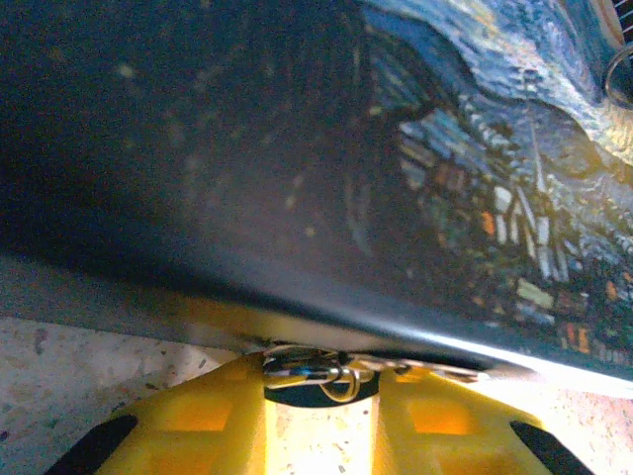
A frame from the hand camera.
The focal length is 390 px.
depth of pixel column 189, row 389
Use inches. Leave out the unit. 2.9
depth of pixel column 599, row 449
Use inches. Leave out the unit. 7.9
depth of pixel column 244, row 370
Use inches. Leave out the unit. 3.2
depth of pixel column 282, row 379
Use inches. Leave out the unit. 3.2
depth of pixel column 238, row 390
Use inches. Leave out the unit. 2.9
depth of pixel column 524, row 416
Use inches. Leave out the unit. 2.5
